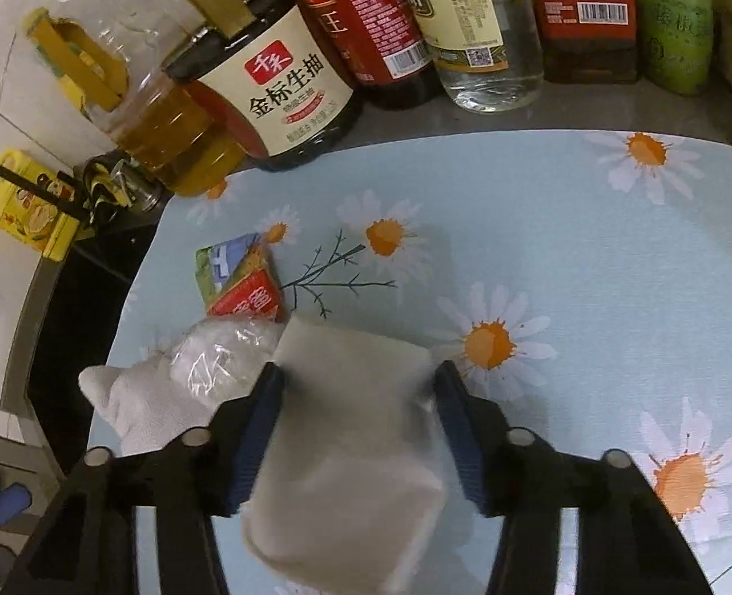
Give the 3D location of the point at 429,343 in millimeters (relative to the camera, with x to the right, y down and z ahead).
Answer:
(26, 19, 145)

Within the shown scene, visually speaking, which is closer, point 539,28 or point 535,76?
point 539,28

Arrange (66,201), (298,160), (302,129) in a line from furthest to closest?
(66,201)
(298,160)
(302,129)

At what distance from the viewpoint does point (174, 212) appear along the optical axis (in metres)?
0.288

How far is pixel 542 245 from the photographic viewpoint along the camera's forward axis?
13.8cm

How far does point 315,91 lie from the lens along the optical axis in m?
0.187

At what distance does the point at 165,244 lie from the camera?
274mm

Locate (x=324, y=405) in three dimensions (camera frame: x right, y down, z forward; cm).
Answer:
(-1.5, 3.9, 12.1)

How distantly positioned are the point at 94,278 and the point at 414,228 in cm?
66.7

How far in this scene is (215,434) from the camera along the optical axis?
0.079 m

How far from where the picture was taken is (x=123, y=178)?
293 mm

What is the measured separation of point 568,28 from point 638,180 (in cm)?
9.2

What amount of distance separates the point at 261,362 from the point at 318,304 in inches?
1.87

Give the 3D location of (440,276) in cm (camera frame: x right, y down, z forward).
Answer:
(3.3, -0.9, 15.4)

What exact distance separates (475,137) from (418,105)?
0.053 metres

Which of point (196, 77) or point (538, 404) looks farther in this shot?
point (196, 77)

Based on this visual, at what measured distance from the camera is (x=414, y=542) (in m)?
0.101

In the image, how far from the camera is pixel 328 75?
18.8cm

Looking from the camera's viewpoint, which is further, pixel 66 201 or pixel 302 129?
pixel 66 201

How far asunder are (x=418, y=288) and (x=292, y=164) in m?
0.134

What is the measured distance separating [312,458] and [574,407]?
0.322 ft

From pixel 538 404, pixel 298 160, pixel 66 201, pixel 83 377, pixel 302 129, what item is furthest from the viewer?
pixel 66 201

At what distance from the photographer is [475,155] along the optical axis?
17.0 centimetres
